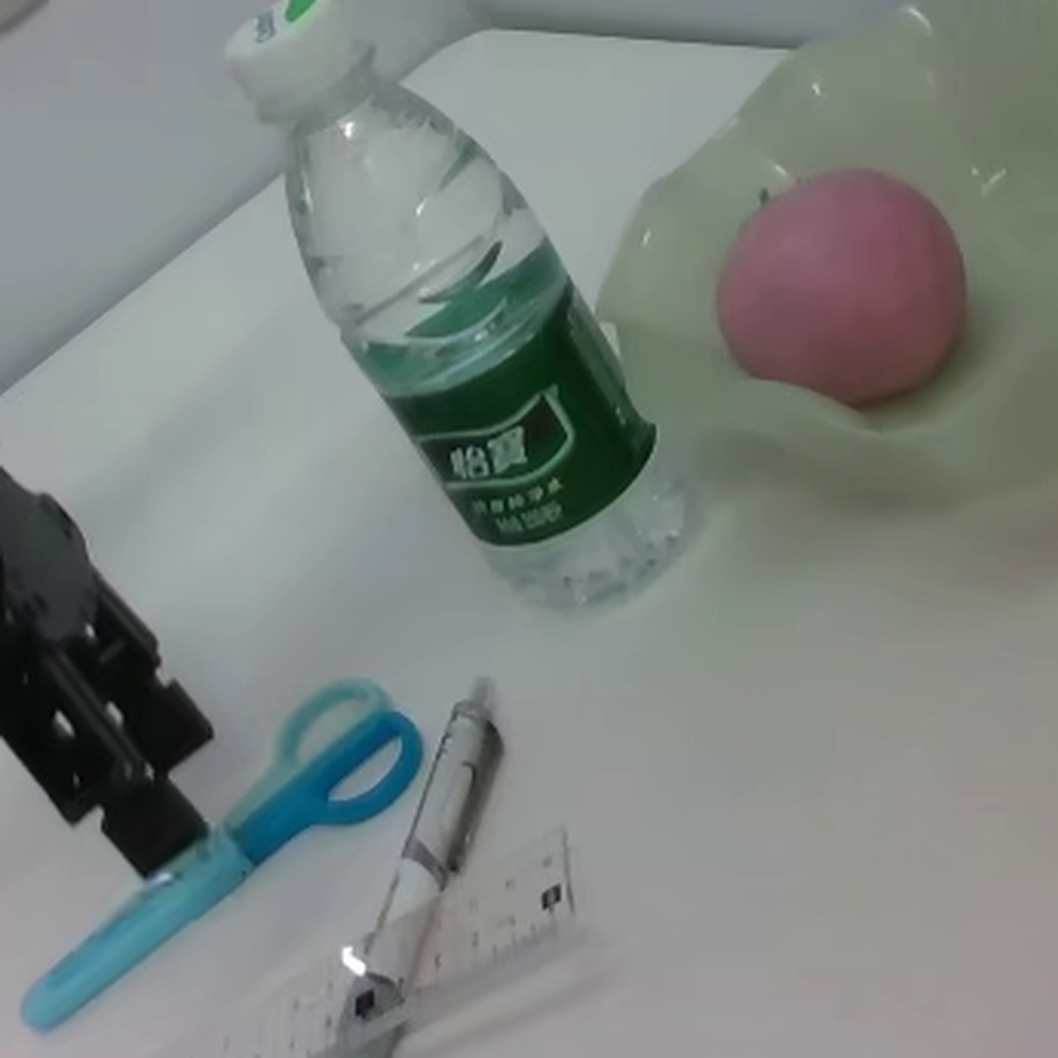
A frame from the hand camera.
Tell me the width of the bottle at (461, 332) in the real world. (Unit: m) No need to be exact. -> 0.06 m
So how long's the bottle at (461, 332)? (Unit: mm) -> 182 mm
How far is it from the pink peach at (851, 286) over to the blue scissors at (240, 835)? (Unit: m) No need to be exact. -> 0.22 m
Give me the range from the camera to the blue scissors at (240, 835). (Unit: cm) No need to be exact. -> 49 cm
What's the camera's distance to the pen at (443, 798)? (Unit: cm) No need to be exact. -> 46 cm
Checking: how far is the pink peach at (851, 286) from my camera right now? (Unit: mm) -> 481 mm
